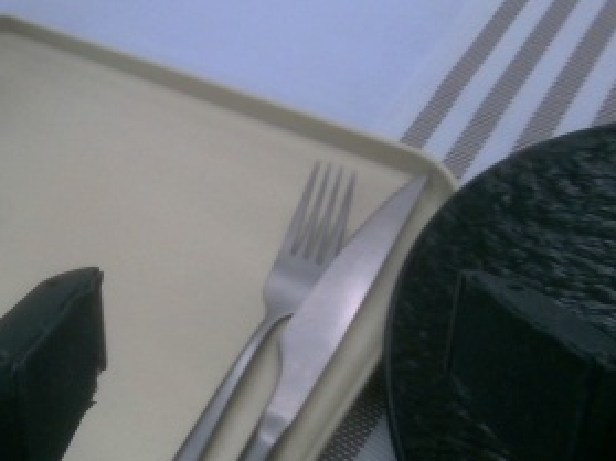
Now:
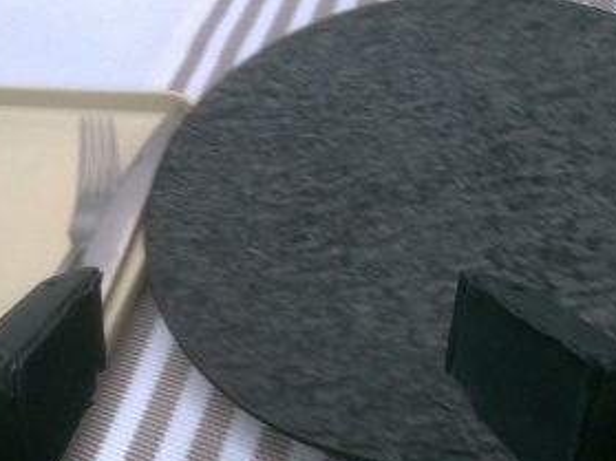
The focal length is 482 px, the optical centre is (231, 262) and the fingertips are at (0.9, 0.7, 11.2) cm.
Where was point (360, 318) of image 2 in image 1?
out of view
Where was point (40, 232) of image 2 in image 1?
[229, 276]
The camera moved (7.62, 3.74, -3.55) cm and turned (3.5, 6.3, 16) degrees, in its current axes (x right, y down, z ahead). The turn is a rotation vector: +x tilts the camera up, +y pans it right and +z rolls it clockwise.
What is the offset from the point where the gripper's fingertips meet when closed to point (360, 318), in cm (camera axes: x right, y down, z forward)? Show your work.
In image 1: out of view, so can't triangulate
Depth ≈ 16.3 cm
Right of the camera = (x - centre x) * depth / focal length = (360 - 231) * 16.3 / 482 = 4.4 cm
Down from the camera = (y - centre y) * depth / focal length = (318 - 262) * 16.3 / 482 = 1.9 cm
From the fingertips = (right, down, depth) - fingertips = (4.4, 1.9, 16.3) - (0.9, 0.7, 11.2) = (3.5, 1.2, 5.1) cm
Is that point where the fingertips would close? no
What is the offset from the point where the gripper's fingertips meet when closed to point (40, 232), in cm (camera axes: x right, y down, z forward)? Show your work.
In image 1: (229, 276)
Lens distortion: small
Corrected for the turn = (229, 276) rotated by (-3.5, -6.3, -16) degrees = (184, 313)
Disparity in x = 184 - 40 = 144 px
Pixels from centre = 184 - 231 = -47 px
Depth = (focal length * move right - pixels from centre * move ahead) / disparity = (482 * 7.62 - (-47) * (-3.55)) / 144 = (3672.84 - 166.85) / 144 = 3505.99 / 144 = 24.3 cm
Right of the camera = (x - centre x) * depth / focal length = (40 - 231) * 24.3 / 482 = -9.6 cm
Down from the camera = (y - centre y) * depth / focal length = (232 - 262) * 24.3 / 482 = -1.5 cm
From the fingertips = (right, down, depth) - fingertips = (-9.6, -1.5, 24.3) - (0.9, 0.7, 11.2) = (-10.5, -2.2, 13.1) cm
Is that point where the fingertips would close? no
